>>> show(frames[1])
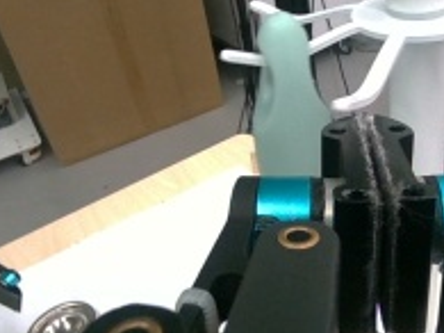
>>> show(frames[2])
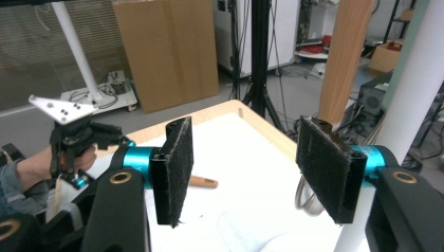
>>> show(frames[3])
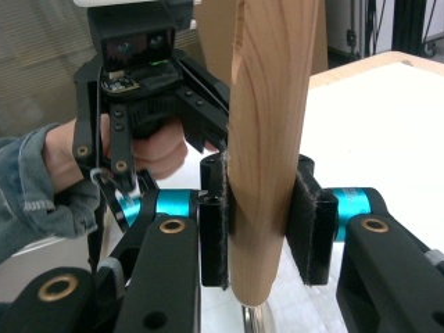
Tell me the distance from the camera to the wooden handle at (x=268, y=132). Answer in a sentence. The camera is 0.08 meters from the wooden handle at (x=268, y=132).
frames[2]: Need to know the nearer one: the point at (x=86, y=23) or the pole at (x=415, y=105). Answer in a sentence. The pole at (x=415, y=105) is closer.
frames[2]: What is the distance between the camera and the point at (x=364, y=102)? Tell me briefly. About 1.49 meters.
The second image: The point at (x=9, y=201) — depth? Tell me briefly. Close to 0.40 meters.
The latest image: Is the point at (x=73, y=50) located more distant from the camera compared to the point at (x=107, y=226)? Yes.
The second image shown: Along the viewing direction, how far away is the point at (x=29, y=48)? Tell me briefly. 2.07 meters from the camera.
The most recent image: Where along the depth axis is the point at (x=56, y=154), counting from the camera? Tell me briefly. 0.28 meters or so.
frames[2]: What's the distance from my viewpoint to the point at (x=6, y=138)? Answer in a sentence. It's roughly 1.90 meters from the lens.
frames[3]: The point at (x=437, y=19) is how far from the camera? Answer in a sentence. It's roughly 1.97 meters from the lens.
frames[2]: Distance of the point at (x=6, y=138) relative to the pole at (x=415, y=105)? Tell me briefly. About 2.61 meters, straight-line.
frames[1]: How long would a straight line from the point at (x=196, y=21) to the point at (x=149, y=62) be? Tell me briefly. Around 0.26 meters.
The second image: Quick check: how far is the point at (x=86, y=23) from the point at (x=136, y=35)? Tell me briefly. About 0.78 meters apart.
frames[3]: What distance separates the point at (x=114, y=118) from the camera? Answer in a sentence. It's roughly 0.18 meters from the lens.
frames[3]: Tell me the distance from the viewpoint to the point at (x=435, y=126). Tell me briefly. 0.35 meters from the camera.
